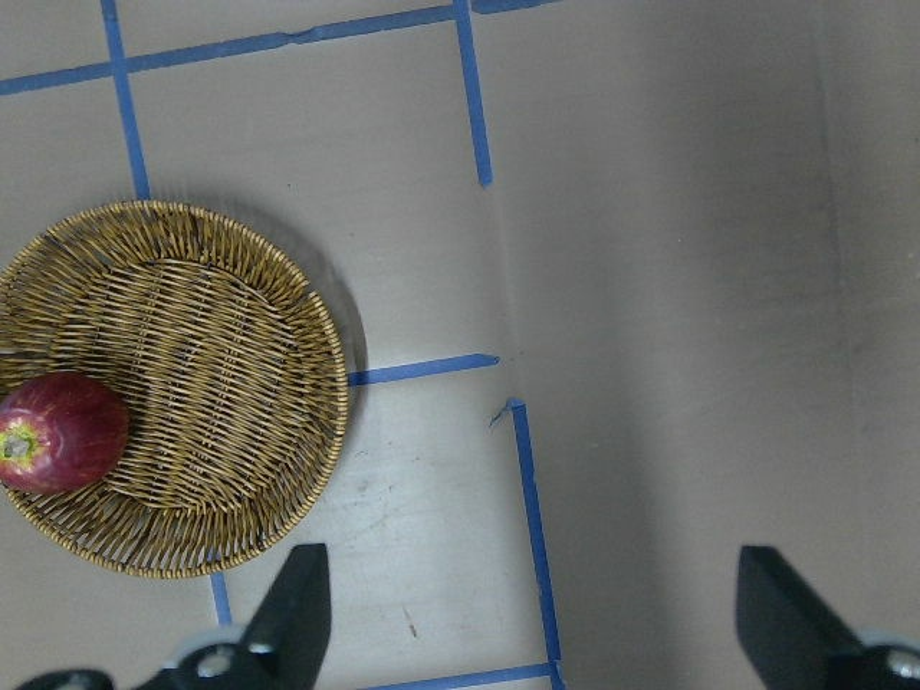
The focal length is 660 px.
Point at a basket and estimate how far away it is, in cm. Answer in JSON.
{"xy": [164, 301], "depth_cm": 46.1}
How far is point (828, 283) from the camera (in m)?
0.47
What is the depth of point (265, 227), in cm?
46.2
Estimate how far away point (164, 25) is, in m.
0.45
